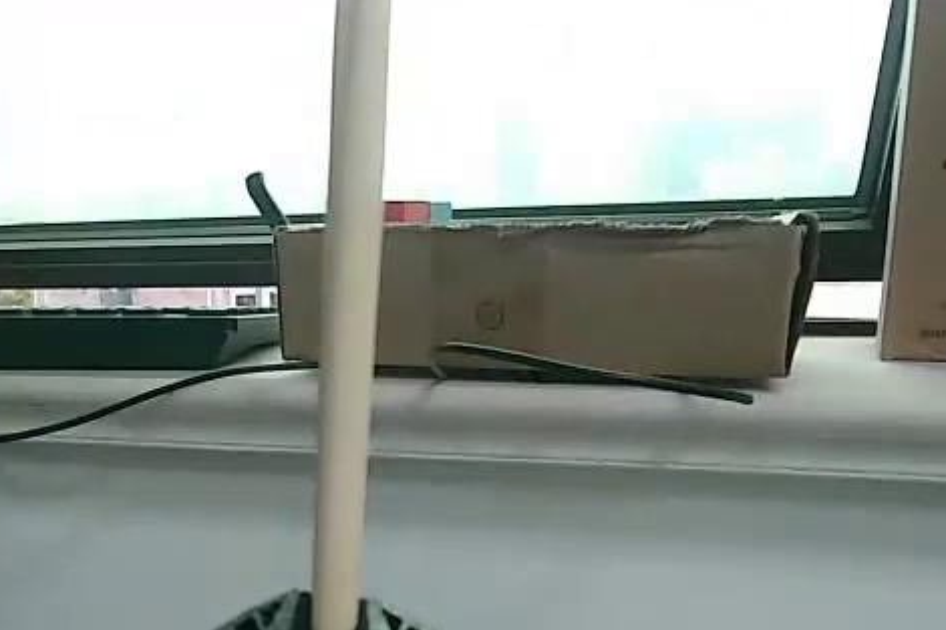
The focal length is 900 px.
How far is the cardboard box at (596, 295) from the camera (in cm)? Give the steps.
Actual span ≈ 4.9 cm
Edges: (596, 222), (596, 365)
Span in pixels = 365 - 222 = 143 px
Distance = focal length × actual span / span in pixels = 900 × 4.9 / 143 = 30.8 cm
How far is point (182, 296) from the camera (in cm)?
80.5
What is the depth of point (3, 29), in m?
0.75
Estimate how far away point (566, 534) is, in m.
0.36
